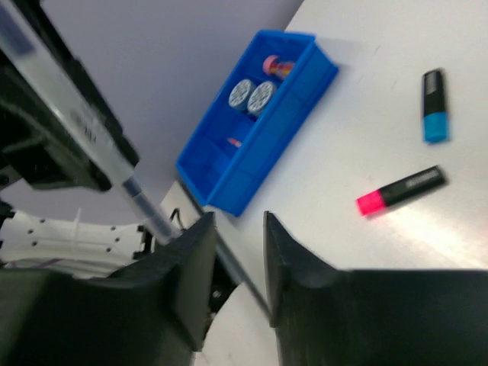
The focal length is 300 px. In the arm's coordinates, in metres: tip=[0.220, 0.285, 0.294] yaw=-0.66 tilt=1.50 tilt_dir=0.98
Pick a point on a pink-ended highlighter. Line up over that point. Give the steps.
Pink-ended highlighter: pixel (424, 181)
Going straight down, the gripper lands at: (238, 219)
Gap right in the image ~ 0.040 m
Gap up in the image ~ 0.128 m
Image right, in the arm's axes = (cos(yaw), sin(yaw)) = (cos(-0.66), sin(-0.66)) = (0.790, -0.613)
Image up, in the arm's axes = (-sin(yaw), cos(yaw)) = (0.613, 0.790)
Move = gap right * image right + gap up * image up = 0.040 * (0.790, -0.613) + 0.128 * (0.613, 0.790) = (0.110, 0.077) m
New position = tip + move = (0.220, 0.285) + (0.110, 0.077) = (0.330, 0.362) m
Distance to move = sqrt(0.110**2 + 0.077**2) = 0.134 m
Already lined up (within 0.02 m)? 0.134 >= 0.02, so no
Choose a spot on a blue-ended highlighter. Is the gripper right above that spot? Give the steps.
Blue-ended highlighter: pixel (436, 123)
Going straight down, the gripper lands at: (238, 219)
Gap right in the image ~ 0.076 m
Gap up in the image ~ 0.192 m
Image right, in the arm's axes = (cos(yaw), sin(yaw)) = (cos(-0.66), sin(-0.66)) = (0.790, -0.613)
Image up, in the arm's axes = (-sin(yaw), cos(yaw)) = (0.613, 0.790)
Move = gap right * image right + gap up * image up = 0.076 * (0.790, -0.613) + 0.192 * (0.613, 0.790) = (0.178, 0.105) m
New position = tip + move = (0.220, 0.285) + (0.178, 0.105) = (0.398, 0.390) m
Distance to move = sqrt(0.178**2 + 0.105**2) = 0.207 m
Lined up (within 0.02 m)? 0.207 >= 0.02, so no
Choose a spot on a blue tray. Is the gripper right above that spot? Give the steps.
Blue tray: pixel (236, 175)
Going straight down, the gripper lands at: (238, 219)
Gap right in the image ~ -0.225 m
Gap up in the image ~ 0.237 m
Image right, in the arm's axes = (cos(yaw), sin(yaw)) = (cos(-0.66), sin(-0.66)) = (0.790, -0.613)
Image up, in the arm's axes = (-sin(yaw), cos(yaw)) = (0.613, 0.790)
Move = gap right * image right + gap up * image up = -0.225 * (0.790, -0.613) + 0.237 * (0.613, 0.790) = (-0.032, 0.325) m
New position = tip + move = (0.220, 0.285) + (-0.032, 0.325) = (0.188, 0.610) m
Distance to move = sqrt((-0.032)**2 + 0.325**2) = 0.327 m
Lined up (within 0.02 m)? 0.327 >= 0.02, so no
